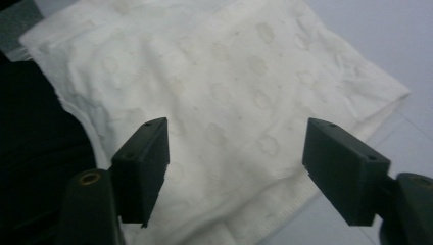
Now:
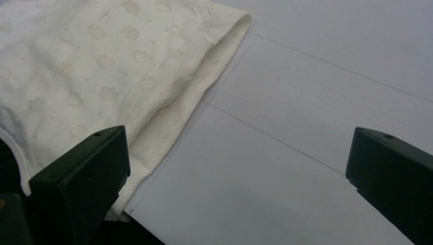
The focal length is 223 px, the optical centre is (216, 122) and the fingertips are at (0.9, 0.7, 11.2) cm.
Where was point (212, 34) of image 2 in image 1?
[357, 104]
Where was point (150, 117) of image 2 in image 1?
[260, 191]
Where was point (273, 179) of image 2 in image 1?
out of view
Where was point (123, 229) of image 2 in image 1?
out of view
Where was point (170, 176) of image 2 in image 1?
out of view
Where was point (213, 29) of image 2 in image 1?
[359, 97]
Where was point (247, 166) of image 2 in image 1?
out of view
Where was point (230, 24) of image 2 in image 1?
[385, 101]
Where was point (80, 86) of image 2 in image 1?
[186, 113]
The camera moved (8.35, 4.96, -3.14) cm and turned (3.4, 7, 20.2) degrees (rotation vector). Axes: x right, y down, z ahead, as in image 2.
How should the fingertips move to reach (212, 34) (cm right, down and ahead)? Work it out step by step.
Same point in image 1: (357, 104)
Lens distortion: small
Corrected for the turn = (357, 104) rotated by (-3.4, -7, -20.2) degrees = (310, 78)
Disparity in x = 310 - 212 = 98 px
Pixels from centre = 310 - 216 = 94 px
Depth = (focal length * move right - pixels from centre * move ahead) / disparity = (223 * 8.35 - 94 * (-3.14)) / 98 = (1862.05 - (-295.16)) / 98 = 2157.21 / 98 = 22.0 cm
Right of the camera = (x - centre x) * depth / focal length = (212 - 216) * 22.0 / 223 = -0.4 cm
Down from the camera = (y - centre y) * depth / focal length = (34 - 122) * 22.0 / 223 = -8.7 cm
Offset = (right, down, depth) - fingertips = (-0.4, -8.7, 22.0) - (0.9, 0.7, 11.2) = (-1.3, -9.4, 10.8) cm
Is that point where the fingertips would close? no
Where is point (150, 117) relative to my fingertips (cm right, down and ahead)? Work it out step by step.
Same point in image 1: (260, 191)
Lens distortion: small
Corrected for the turn = (260, 191) rotated by (-3.4, -7, -20.2) degrees = (256, 189)
Disparity in x = 256 - 150 = 106 px
Pixels from centre = 256 - 216 = 40 px
Depth = (focal length * move right - pixels from centre * move ahead) / disparity = (223 * 8.35 - 40 * (-3.14)) / 106 = (1862.05 - (-125.6)) / 106 = 1987.65 / 106 = 18.8 cm
Right of the camera = (x - centre x) * depth / focal length = (150 - 216) * 18.8 / 223 = -5.6 cm
Down from the camera = (y - centre y) * depth / focal length = (117 - 122) * 18.8 / 223 = -0.4 cm
Offset = (right, down, depth) - fingertips = (-5.6, -0.4, 18.8) - (0.9, 0.7, 11.2) = (-6.5, -1.1, 7.6) cm
Is that point where the fingertips would close? no
